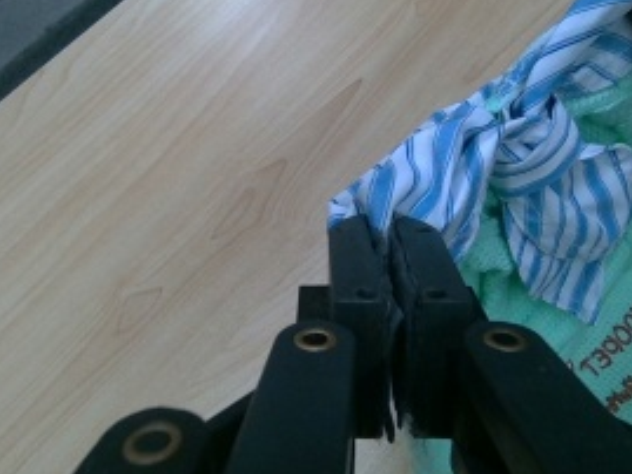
Taking depth into account, the point at <499, 111> and the striped strap located at <534, 170> are 1.5 centimetres apart.
The depth of the striped strap located at <534, 170> is 10.7 centimetres.
From the camera's viewpoint, the farther of the point at <269, 167> and the point at <527, 226> is the point at <269, 167>.
